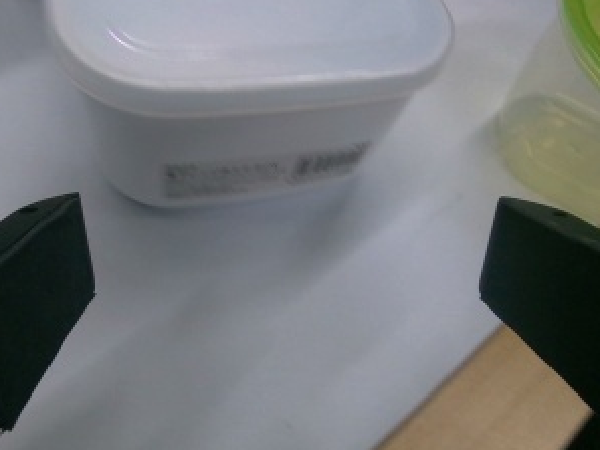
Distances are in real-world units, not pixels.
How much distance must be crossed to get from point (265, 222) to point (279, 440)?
7.3 centimetres

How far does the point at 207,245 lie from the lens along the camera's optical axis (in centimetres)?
15.2

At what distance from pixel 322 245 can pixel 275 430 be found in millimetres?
65

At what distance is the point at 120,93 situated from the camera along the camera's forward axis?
101 millimetres

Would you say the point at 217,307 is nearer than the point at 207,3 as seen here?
No

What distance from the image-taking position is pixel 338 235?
166mm

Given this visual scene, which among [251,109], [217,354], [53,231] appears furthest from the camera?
[217,354]

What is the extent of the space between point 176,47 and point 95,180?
71mm

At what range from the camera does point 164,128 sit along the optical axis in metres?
0.11

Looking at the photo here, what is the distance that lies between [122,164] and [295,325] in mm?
76

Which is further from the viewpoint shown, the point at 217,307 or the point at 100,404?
the point at 217,307

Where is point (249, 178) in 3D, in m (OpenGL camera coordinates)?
(-0.017, 0.015, -0.144)

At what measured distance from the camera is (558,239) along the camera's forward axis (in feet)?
0.27

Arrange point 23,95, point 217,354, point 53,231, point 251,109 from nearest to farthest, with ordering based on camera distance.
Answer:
point 53,231 < point 251,109 < point 217,354 < point 23,95

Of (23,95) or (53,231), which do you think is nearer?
(53,231)

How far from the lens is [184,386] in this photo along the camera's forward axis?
127mm

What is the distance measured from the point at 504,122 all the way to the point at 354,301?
0.12 m

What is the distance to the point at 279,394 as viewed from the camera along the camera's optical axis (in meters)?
0.13

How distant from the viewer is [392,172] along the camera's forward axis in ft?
0.61

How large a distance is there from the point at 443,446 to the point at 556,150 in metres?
0.13

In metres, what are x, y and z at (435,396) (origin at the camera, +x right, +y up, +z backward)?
(0.043, -0.055, -0.146)

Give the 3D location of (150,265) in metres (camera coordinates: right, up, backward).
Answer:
(-0.050, -0.014, -0.143)

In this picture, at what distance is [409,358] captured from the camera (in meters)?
0.15
